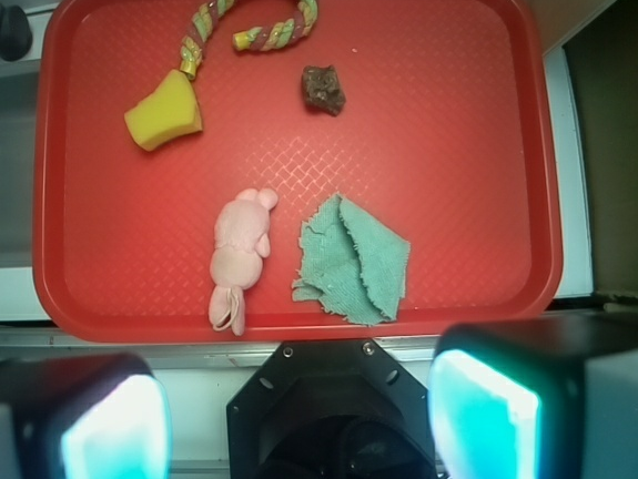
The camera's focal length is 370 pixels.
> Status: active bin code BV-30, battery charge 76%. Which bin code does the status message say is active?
The active bin code is BV-30.
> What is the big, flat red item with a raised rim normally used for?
Carrying food and drinks
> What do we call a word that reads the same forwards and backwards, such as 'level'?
A word like that is called a palindrome.
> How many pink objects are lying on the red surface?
Just one
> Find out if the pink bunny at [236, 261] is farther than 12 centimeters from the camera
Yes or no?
Yes
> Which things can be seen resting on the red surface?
There is a twisted multicoloured rope, a yellow block, a small brown lump, a pink toy animal and a teal cloth.
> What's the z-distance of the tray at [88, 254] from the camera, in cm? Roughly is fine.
27
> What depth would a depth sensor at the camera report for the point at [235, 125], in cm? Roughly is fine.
29
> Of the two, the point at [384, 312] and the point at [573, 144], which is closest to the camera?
point at [384, 312]
